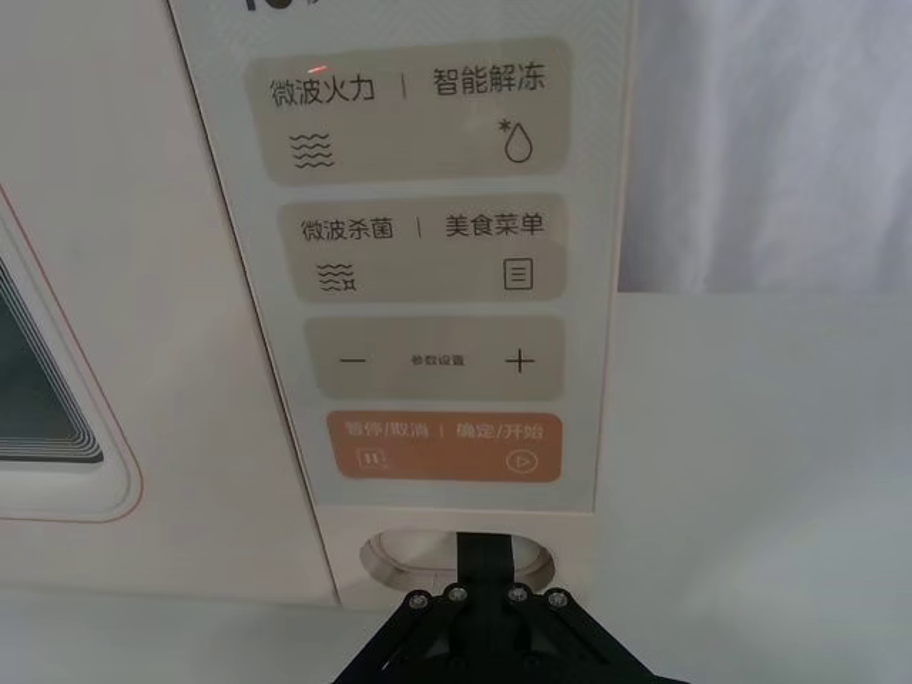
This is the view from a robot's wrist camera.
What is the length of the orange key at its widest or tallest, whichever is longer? Maybe 2.3 inches.
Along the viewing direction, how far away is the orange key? Approximately 5.6 inches.
